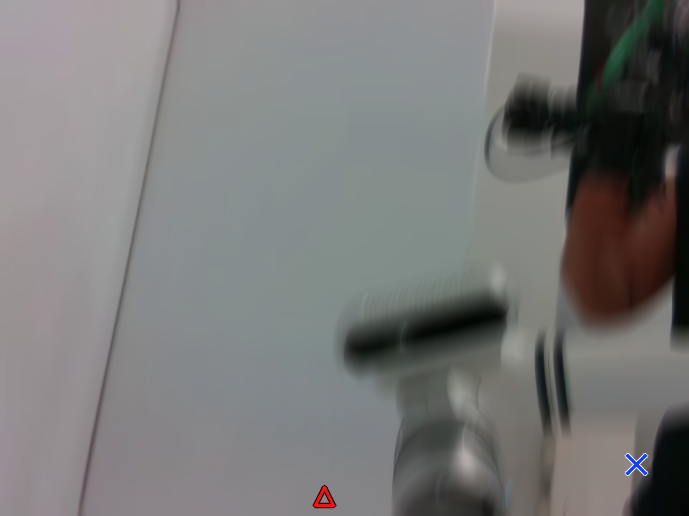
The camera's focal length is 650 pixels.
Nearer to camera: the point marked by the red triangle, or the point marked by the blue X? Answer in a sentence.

Out of the point marked by the red triangle and the point marked by the blue X, closest to the camera is the point marked by the red triangle.

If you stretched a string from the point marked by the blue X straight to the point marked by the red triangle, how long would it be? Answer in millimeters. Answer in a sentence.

The distance of the point marked by the blue X from the point marked by the red triangle is about 1270 millimetres.

